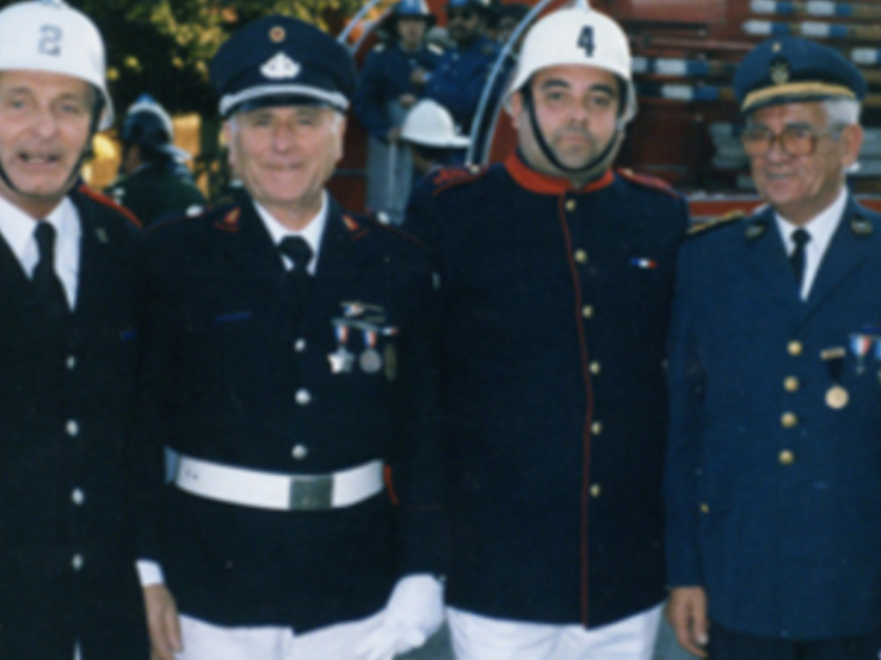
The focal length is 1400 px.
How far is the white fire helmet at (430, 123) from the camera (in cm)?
768.8
